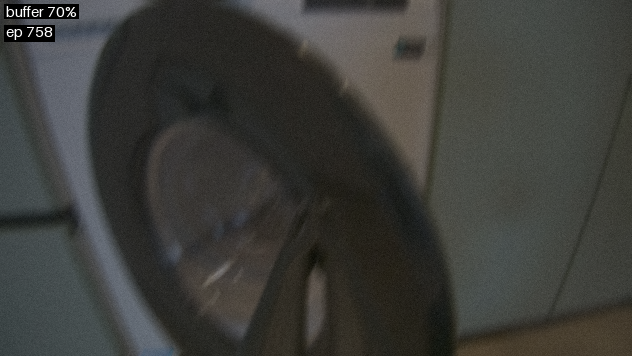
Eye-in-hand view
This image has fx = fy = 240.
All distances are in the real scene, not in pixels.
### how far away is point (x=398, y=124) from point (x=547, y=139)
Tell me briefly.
They're about 30.7 centimeters apart.

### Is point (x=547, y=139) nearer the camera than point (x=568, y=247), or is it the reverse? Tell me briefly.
Point (x=547, y=139) sits closer.

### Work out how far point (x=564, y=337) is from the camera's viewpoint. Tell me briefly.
Its depth is about 63.7 centimeters.

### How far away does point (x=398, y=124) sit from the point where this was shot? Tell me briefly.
38.9 centimeters or so.

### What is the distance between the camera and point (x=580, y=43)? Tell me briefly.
Depth: 38.1 centimeters.

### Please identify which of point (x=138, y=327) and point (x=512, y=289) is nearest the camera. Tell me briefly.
I'd say point (x=138, y=327).

